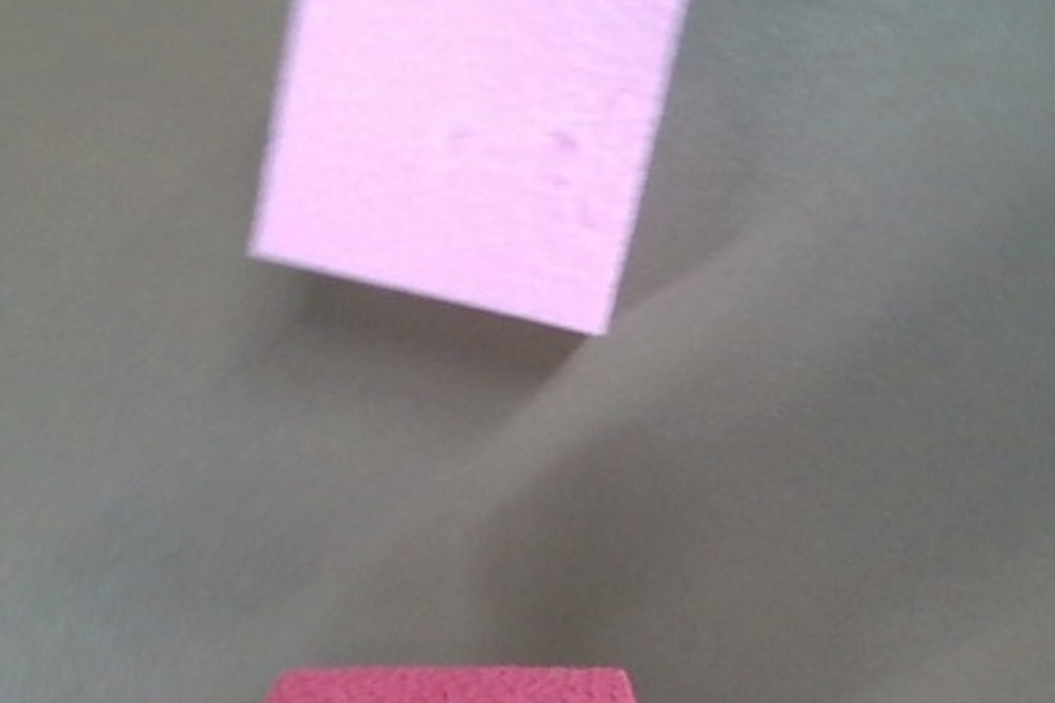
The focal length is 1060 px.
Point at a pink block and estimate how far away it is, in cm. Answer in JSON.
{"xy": [481, 55], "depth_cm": 16.6}
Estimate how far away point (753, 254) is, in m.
0.228
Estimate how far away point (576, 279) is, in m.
0.170
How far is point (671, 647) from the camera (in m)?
0.243
